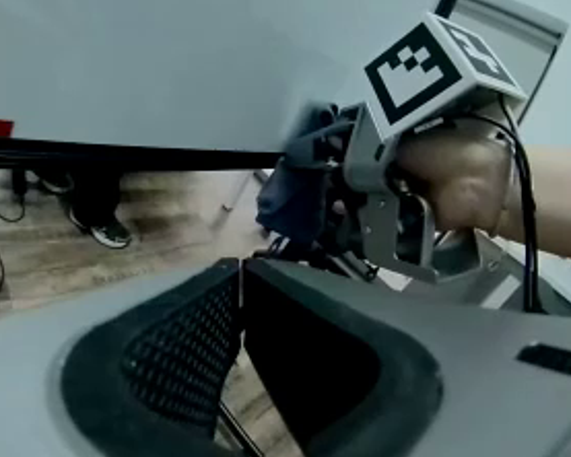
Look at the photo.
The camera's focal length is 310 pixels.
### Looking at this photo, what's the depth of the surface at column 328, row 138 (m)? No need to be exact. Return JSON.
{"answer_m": 0.24}

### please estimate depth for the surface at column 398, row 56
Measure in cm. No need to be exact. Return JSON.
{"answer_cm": 17}

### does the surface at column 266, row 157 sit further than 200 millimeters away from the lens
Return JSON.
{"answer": true}

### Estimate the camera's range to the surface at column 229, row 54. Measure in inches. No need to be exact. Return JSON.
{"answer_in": 7}

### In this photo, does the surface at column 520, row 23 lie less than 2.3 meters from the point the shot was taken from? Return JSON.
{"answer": true}

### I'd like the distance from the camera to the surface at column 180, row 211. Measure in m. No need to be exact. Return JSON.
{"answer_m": 1.49}

